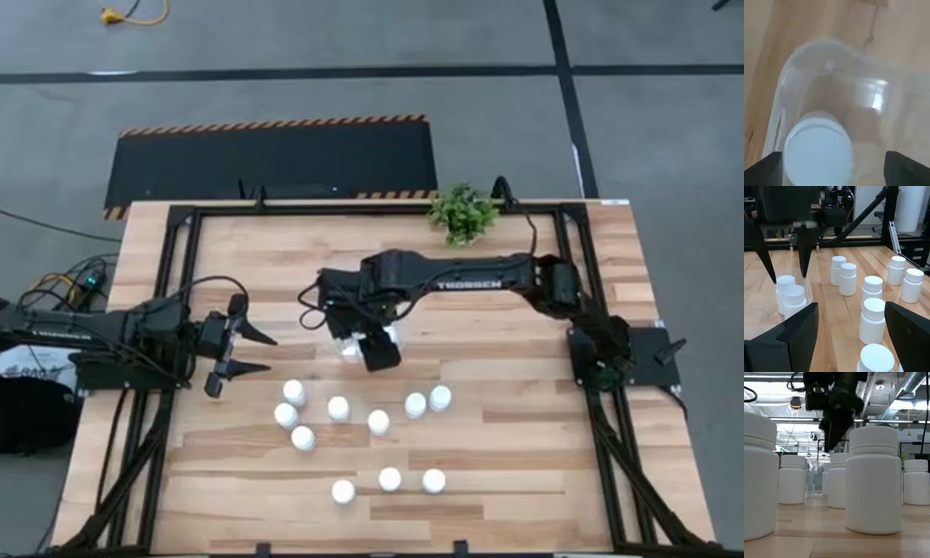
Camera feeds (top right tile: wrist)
does the camera sit more than 8.6 cm from the spot at x=751, y=10
(yes/no) Yes.
What is the direct line distance between the spot at x=776, y=80 and the spot at x=903, y=69? Round it. Just about 10 cm.
Quick one: depth of the spot at x=903, y=69? Round it. Somewhere near 22 cm.
Give the depth of the spot at x=777, y=12 relative to the camera. Round it. I'd say 21 cm.
Report the depth value at the spot at x=751, y=105. Round it. Roughly 21 cm from the viewpoint.
How much distance lies between the spot at x=751, y=10 and the spot at x=777, y=12, point to point? Round it. approx 2 cm
I'd like the distance from the camera to the spot at x=776, y=80. Round it. Estimated at 21 cm.
